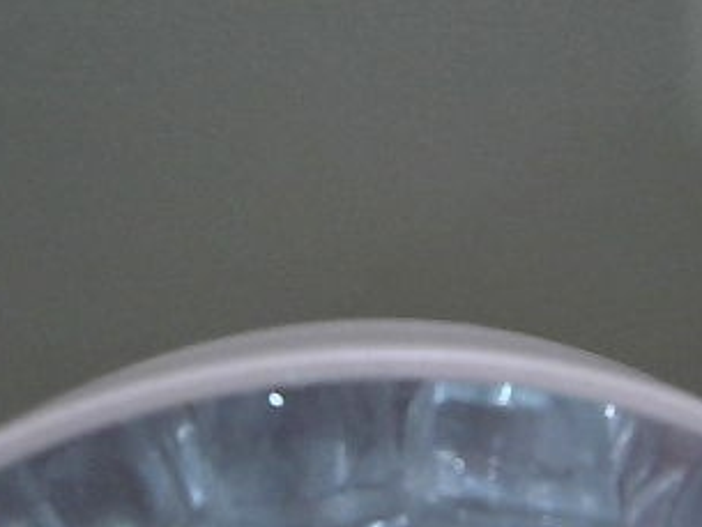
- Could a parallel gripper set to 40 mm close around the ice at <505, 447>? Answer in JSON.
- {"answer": true}
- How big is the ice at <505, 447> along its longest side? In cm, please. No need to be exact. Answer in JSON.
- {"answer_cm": 3}
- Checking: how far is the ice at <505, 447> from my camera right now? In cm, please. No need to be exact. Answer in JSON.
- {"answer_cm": 16}
